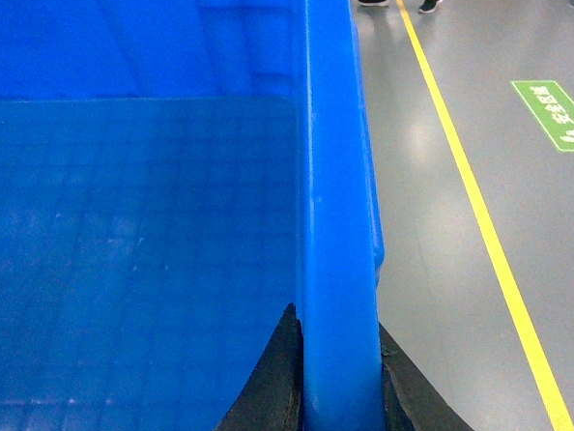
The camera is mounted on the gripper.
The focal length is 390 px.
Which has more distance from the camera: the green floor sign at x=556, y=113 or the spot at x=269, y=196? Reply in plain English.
Of the spot at x=269, y=196 and the green floor sign at x=556, y=113, the more remote from the camera is the green floor sign at x=556, y=113.
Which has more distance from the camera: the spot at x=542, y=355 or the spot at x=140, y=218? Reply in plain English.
Of the spot at x=140, y=218 and the spot at x=542, y=355, the more remote from the camera is the spot at x=542, y=355.
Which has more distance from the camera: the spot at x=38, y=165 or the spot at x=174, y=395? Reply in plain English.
Of the spot at x=174, y=395 and the spot at x=38, y=165, the more remote from the camera is the spot at x=38, y=165.
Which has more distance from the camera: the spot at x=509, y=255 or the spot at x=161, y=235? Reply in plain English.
Of the spot at x=161, y=235 and the spot at x=509, y=255, the more remote from the camera is the spot at x=509, y=255.
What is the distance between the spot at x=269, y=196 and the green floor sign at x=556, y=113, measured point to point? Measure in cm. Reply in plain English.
Going straight from the spot at x=269, y=196 to the green floor sign at x=556, y=113 covers 217.1 cm.
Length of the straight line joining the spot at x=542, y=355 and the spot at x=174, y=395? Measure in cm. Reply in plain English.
Measured in 3D, the distance from the spot at x=542, y=355 to the spot at x=174, y=395 is 131.7 cm.
